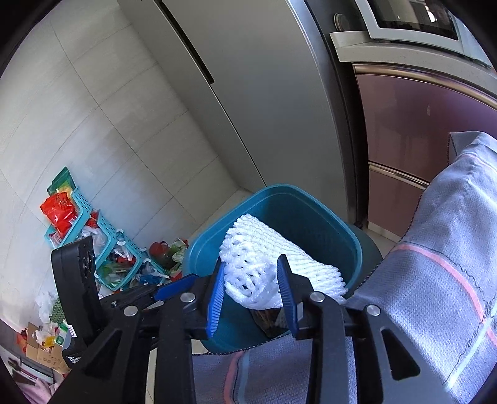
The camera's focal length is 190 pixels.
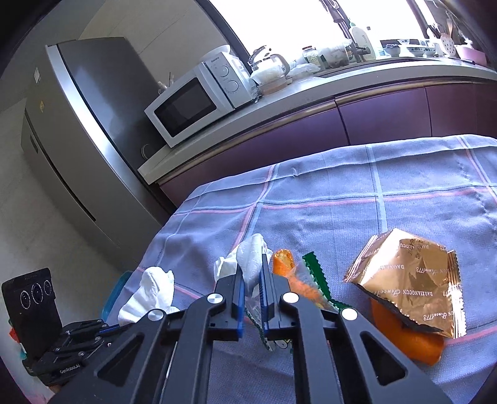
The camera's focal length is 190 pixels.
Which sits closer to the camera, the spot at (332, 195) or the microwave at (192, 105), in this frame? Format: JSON {"answer": "spot at (332, 195)"}
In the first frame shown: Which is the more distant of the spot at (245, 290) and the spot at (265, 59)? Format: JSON {"answer": "spot at (265, 59)"}
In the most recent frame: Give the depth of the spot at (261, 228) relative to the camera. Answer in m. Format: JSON {"answer_m": 0.243}
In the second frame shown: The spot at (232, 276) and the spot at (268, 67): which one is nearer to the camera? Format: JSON {"answer": "spot at (232, 276)"}
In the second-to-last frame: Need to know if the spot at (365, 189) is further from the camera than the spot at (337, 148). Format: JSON {"answer": true}
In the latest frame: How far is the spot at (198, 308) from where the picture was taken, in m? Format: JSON {"answer_m": 0.071}
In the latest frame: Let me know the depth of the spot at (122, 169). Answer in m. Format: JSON {"answer_m": 0.629}
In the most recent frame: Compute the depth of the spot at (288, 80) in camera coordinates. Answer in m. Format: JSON {"answer_m": 0.695}
